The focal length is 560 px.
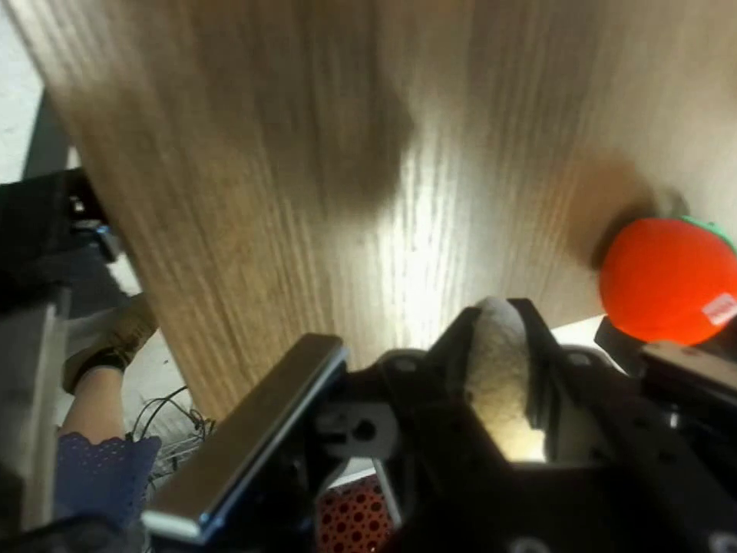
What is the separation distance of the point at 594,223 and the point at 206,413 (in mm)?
176

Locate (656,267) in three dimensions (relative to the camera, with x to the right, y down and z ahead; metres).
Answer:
(0.111, -0.003, 0.211)

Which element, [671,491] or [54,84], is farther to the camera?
[54,84]

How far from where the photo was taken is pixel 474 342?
141 mm

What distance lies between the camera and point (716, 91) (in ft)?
0.647

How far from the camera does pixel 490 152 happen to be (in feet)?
0.611

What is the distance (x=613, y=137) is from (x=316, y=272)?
0.382 feet

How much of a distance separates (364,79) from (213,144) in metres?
0.044

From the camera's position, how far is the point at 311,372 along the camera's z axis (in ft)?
0.396

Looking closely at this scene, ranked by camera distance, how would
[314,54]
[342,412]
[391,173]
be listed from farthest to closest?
[391,173], [314,54], [342,412]

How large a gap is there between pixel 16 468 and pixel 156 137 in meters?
0.083

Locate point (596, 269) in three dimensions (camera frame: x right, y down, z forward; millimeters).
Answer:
(104, -3, 250)

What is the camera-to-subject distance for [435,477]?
84 millimetres

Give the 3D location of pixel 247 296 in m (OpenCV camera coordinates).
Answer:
(-0.041, 0.007, 0.196)

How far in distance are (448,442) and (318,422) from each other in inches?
1.34

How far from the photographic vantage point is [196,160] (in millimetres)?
157

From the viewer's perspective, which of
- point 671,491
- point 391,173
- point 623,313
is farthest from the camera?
point 623,313

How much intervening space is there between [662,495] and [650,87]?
0.515ft

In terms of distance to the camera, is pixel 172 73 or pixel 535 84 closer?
pixel 172 73

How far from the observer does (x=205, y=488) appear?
0.087 metres

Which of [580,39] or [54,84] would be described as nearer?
[54,84]

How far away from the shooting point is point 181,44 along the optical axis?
0.445 ft

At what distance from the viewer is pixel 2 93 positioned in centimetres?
73.5
